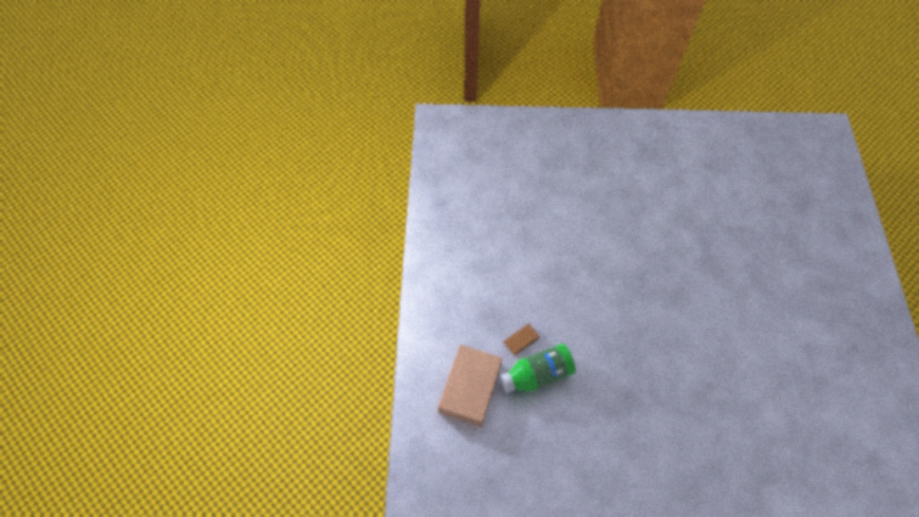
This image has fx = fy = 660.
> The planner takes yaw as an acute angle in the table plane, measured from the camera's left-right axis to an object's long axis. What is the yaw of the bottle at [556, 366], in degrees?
22
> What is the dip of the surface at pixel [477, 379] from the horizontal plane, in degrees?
0
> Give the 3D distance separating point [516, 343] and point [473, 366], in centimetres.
9.2
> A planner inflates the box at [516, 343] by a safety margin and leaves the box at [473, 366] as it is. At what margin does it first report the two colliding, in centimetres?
2.7
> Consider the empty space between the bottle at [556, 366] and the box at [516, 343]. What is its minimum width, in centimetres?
2.0
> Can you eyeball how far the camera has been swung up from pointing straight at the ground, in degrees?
28
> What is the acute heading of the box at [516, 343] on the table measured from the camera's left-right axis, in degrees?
36
